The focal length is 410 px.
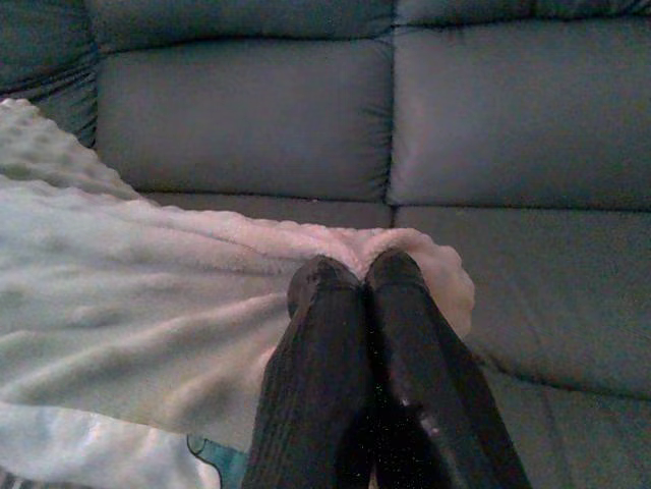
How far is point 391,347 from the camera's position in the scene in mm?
65

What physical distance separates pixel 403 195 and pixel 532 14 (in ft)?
1.03

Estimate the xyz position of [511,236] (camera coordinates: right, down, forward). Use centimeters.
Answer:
(24.4, -0.3, 53.8)

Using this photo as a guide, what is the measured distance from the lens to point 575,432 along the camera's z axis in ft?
1.04

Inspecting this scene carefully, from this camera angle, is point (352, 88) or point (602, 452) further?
point (352, 88)

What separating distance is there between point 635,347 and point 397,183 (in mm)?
373

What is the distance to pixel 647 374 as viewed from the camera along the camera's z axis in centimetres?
36.4

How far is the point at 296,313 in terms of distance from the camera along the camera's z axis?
7.4 cm

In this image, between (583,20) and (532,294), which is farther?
(583,20)

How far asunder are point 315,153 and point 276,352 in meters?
0.61

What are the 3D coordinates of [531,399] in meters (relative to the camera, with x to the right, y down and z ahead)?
(0.175, 0.137, 0.346)

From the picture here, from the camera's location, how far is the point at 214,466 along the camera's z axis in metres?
0.09

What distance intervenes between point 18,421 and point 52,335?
0.02 metres

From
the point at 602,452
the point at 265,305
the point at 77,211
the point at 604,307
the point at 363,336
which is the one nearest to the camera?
the point at 363,336

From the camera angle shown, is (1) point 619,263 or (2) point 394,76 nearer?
(1) point 619,263

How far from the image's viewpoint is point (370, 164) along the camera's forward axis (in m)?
0.66

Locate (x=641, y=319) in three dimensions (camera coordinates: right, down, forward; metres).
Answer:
(0.318, 0.081, 0.410)

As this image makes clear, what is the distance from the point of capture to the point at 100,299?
116mm

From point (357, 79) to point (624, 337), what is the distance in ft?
1.59

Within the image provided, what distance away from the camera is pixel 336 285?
0.08 m

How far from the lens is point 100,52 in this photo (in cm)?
72.6

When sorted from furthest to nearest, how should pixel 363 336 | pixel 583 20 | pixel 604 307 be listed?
pixel 583 20, pixel 604 307, pixel 363 336

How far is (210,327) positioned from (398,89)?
59.5 cm
